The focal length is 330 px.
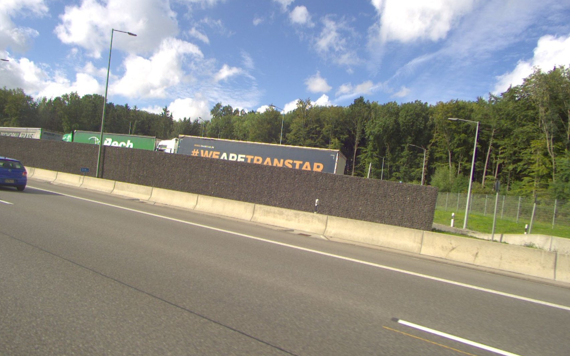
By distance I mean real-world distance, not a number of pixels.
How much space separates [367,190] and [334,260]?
37.6 ft

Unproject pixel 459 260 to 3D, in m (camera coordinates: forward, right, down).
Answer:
(10.63, 5.53, 2.54)

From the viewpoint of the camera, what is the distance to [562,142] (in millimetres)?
63849

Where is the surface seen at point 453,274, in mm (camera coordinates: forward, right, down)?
(8503, 4278, 2385)

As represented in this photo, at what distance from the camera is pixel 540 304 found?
6610mm

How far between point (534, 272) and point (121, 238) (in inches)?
442

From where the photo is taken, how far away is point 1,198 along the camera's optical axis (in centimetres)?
1152

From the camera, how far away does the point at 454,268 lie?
9569 mm

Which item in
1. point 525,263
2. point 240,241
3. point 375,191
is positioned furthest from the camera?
point 375,191

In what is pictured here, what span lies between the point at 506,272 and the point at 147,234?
10.1m

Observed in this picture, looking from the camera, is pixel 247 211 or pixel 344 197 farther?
pixel 344 197

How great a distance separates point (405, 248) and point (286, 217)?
15.9 feet

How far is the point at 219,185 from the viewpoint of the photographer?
73.0 ft

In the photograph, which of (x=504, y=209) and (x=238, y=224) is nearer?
(x=238, y=224)

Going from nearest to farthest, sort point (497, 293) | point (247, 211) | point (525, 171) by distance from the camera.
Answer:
point (497, 293), point (247, 211), point (525, 171)

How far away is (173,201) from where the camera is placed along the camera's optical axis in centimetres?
1730

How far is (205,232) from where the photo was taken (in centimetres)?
1018

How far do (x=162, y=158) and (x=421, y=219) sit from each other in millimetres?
17863

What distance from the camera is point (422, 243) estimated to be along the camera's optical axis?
37.2 feet

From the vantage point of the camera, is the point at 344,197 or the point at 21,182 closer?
the point at 21,182

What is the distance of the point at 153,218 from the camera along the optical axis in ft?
37.9

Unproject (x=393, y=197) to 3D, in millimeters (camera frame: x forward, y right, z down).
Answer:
(18482, 5959, 1035)

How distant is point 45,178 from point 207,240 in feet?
72.7
